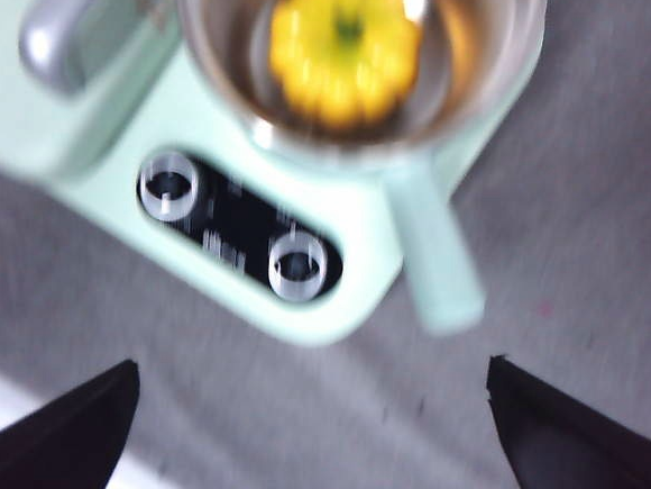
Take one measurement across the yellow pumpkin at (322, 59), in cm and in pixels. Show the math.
True span ≈ 7.4 cm
Edge pixels: (268, 59), (419, 59)
Span in pixels = 419 - 268 = 151 px
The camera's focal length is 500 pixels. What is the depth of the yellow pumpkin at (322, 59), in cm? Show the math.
Depth = focal length × true span / span in pixels = 500 × 7.4 / 151 = 24.5 cm
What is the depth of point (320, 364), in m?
0.351
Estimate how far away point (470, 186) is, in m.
0.348
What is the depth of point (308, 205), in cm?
29.7
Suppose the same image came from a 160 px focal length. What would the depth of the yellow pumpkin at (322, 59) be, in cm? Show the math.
Depth = focal length × true span / span in pixels = 160 × 7.4 / 151 = 7.8 cm
